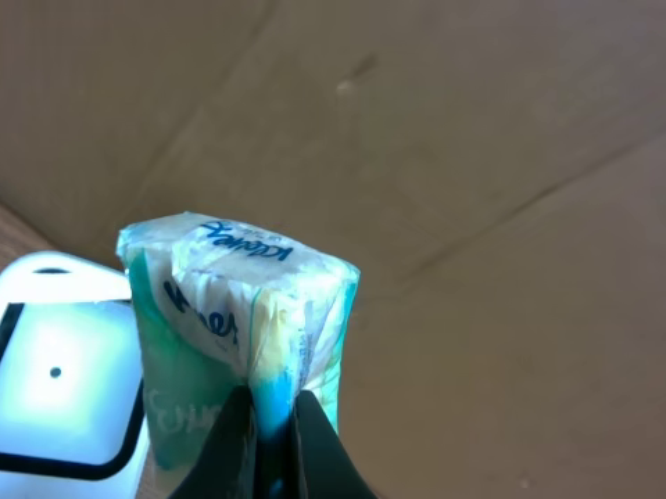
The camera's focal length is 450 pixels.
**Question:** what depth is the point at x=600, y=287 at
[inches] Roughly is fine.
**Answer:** Approx. 9 in.

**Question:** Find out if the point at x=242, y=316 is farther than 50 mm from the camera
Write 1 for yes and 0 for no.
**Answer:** 1

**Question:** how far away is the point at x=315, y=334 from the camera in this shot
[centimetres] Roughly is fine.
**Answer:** Approx. 9 cm.

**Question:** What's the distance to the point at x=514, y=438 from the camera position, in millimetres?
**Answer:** Approx. 319 mm.

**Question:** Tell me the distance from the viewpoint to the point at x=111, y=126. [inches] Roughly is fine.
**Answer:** Approx. 10 in.

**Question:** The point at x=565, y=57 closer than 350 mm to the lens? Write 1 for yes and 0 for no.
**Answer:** 1

